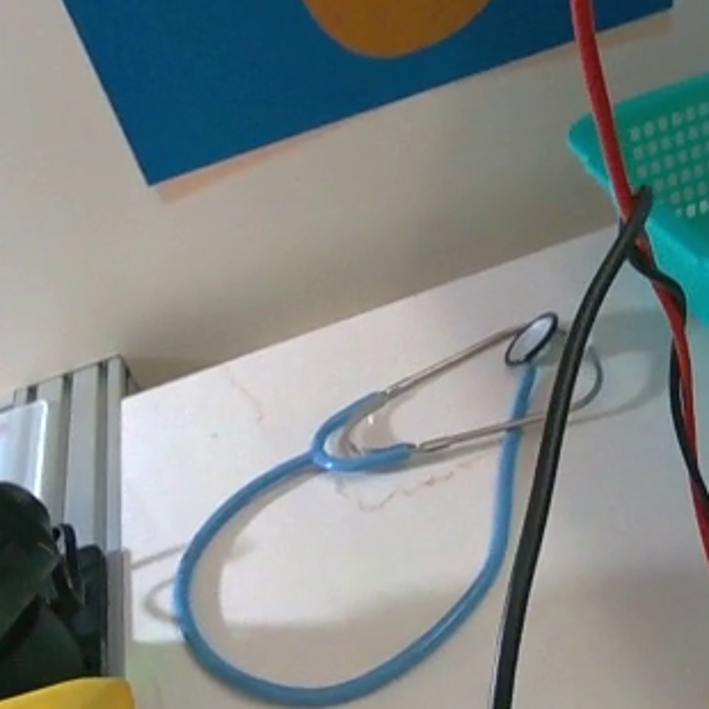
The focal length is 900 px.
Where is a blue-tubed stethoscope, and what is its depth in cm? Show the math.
Position in the image: (335, 451)
Endpoints: (210, 671), (536, 412)
Apparent size = √((536 - 210)² + (671 - 412)²) = 416 px
True size ≈ 24.1 cm
Distance = focal length × true size / apparent size = 900 × 24.1 / 416 = 52.1 cm
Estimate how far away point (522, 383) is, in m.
0.577
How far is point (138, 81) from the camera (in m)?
0.607
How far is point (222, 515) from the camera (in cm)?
55.3
